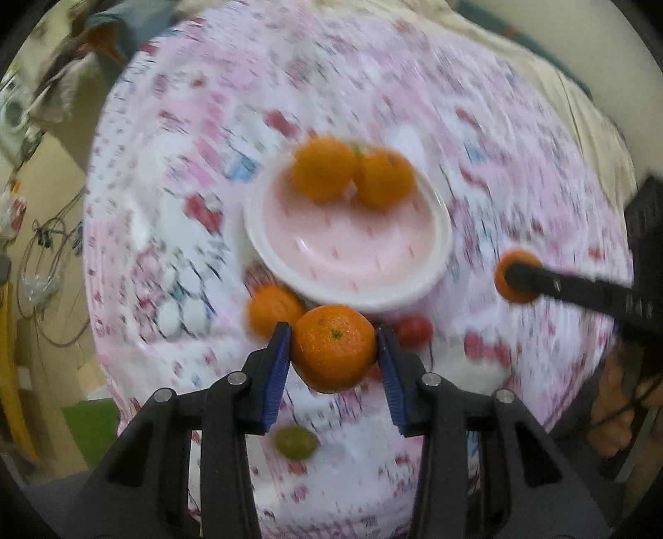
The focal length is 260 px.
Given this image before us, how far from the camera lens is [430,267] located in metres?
0.220

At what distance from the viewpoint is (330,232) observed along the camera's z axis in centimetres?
24.4

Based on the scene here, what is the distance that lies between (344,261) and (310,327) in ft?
0.423

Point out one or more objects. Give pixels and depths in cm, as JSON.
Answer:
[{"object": "pink bowl", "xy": [439, 249], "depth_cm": 22.8}]

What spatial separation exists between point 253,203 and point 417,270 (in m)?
0.160

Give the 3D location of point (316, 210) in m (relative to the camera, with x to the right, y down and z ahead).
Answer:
(-0.016, -0.056, 0.251)

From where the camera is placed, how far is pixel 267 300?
0.596ft

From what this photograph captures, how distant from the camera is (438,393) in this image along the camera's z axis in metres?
0.069

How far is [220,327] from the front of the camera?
0.596ft

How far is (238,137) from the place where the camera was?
0.256 metres

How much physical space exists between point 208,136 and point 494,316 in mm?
374

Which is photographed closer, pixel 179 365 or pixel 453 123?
pixel 179 365

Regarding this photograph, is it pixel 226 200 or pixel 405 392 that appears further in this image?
pixel 226 200

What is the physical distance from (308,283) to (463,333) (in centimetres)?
15.8

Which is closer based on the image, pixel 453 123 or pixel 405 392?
pixel 405 392

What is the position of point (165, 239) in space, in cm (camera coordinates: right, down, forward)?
(-14.6, -2.3, 18.7)

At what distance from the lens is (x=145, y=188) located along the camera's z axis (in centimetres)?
20.2

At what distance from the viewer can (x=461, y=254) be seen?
0.244 meters
